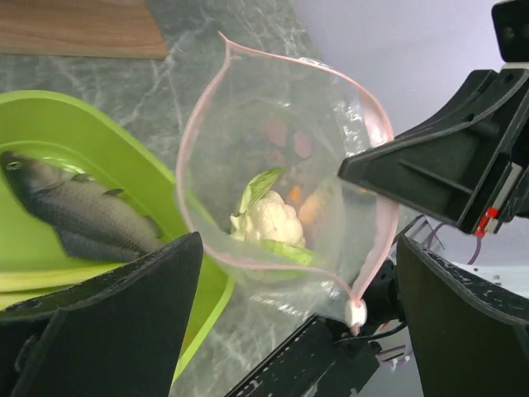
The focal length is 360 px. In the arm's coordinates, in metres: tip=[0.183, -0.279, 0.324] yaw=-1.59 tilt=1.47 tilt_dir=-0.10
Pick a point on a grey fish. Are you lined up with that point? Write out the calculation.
Grey fish: at (107, 233)
Spot straight below the gripper: (115, 342)
Gap right in the picture: about -0.043 m
Gap up in the picture: about 0.091 m
Picture right, in the arm's axes = (cos(yaw), sin(yaw)) = (cos(-1.59), sin(-1.59)) = (-0.019, -1.000)
Picture up, in the arm's axes = (-sin(yaw), cos(yaw)) = (1.000, -0.019)
Move = gap right * picture right + gap up * picture up = -0.043 * (-0.019, -1.000) + 0.091 * (1.000, -0.019) = (0.092, 0.041) m
Goal = tip + move = (0.183, -0.279) + (0.092, 0.041) = (0.275, -0.238) m
Distance to move = sqrt(0.092^2 + 0.041^2) = 0.101 m
Lined up (within 0.02 m)? 0.101 >= 0.02, so no
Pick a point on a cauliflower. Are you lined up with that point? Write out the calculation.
Cauliflower: at (269, 222)
Spot straight below the gripper: (115, 342)
Gap right in the picture: about 0.024 m
Gap up in the picture: about 0.045 m
Picture right, in the arm's axes = (cos(yaw), sin(yaw)) = (cos(-1.59), sin(-1.59)) = (-0.019, -1.000)
Picture up, in the arm's axes = (-sin(yaw), cos(yaw)) = (1.000, -0.019)
Move = gap right * picture right + gap up * picture up = 0.024 * (-0.019, -1.000) + 0.045 * (1.000, -0.019) = (0.045, -0.025) m
Goal = tip + move = (0.183, -0.279) + (0.045, -0.025) = (0.228, -0.304) m
Distance to move = sqrt(0.045^2 + (-0.025)^2) = 0.051 m
Lined up (within 0.02 m)? 0.051 >= 0.02, so no
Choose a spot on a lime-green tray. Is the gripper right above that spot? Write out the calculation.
Lime-green tray: at (40, 123)
Spot straight below the gripper: (115, 342)
Gap right in the picture: about -0.130 m
Gap up in the picture: about 0.179 m
Picture right, in the arm's axes = (cos(yaw), sin(yaw)) = (cos(-1.59), sin(-1.59)) = (-0.019, -1.000)
Picture up, in the arm's axes = (-sin(yaw), cos(yaw)) = (1.000, -0.019)
Move = gap right * picture right + gap up * picture up = -0.130 * (-0.019, -1.000) + 0.179 * (1.000, -0.019) = (0.181, 0.127) m
Goal = tip + move = (0.183, -0.279) + (0.181, 0.127) = (0.364, -0.152) m
Distance to move = sqrt(0.181^2 + 0.127^2) = 0.221 m
Lined up (within 0.02 m)? 0.221 >= 0.02, so no
